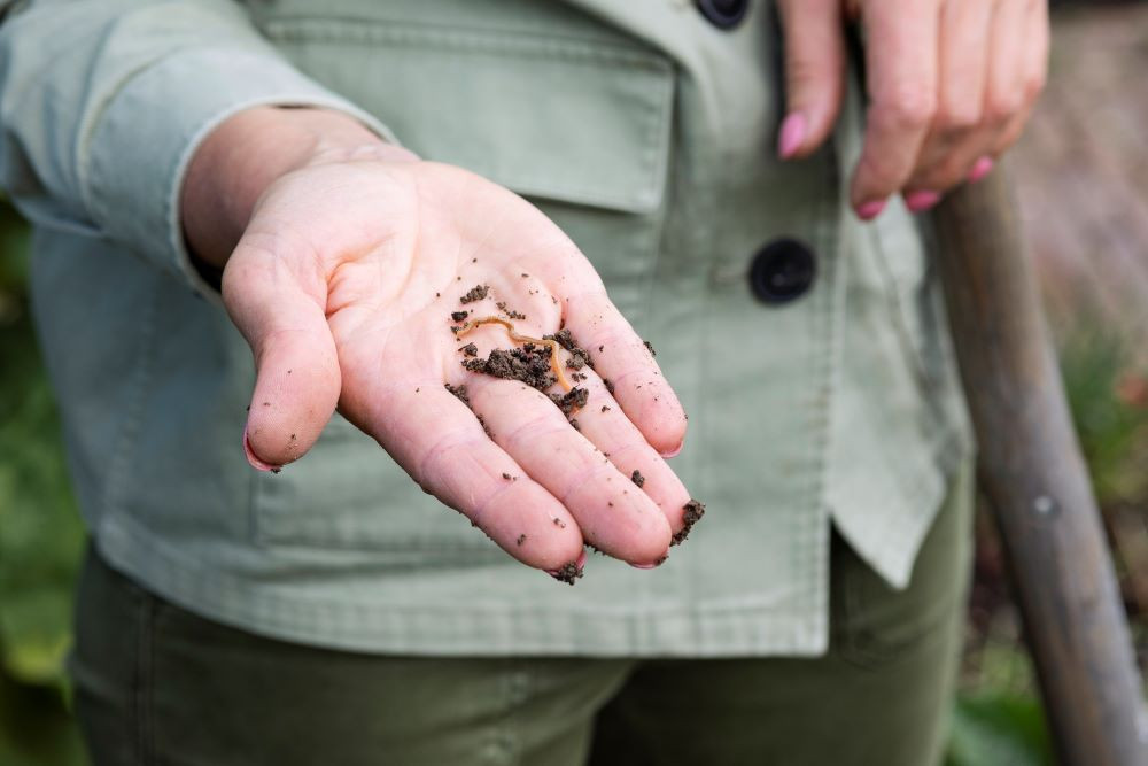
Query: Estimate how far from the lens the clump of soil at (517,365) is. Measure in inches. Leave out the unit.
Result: 23.3
